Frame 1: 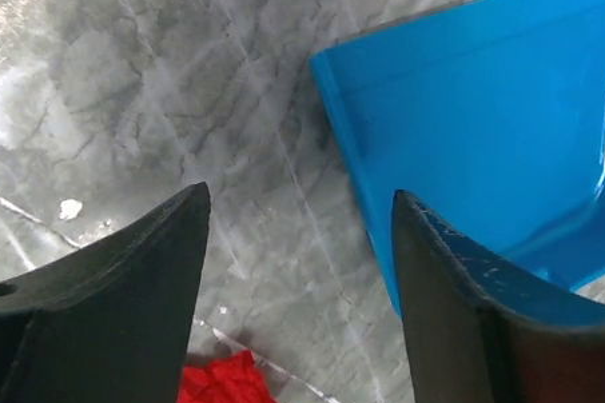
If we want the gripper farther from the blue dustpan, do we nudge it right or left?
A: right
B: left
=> B
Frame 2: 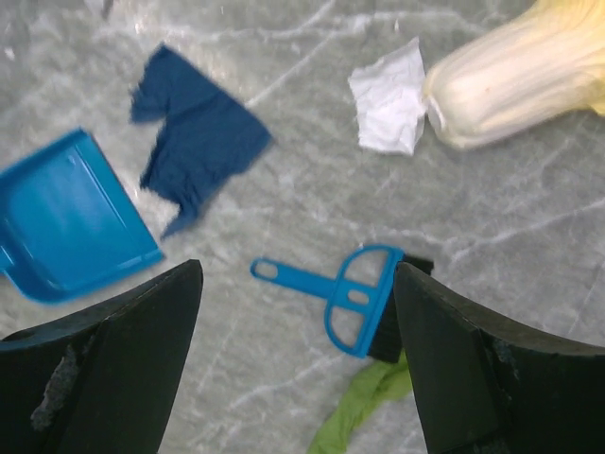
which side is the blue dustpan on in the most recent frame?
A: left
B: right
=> A
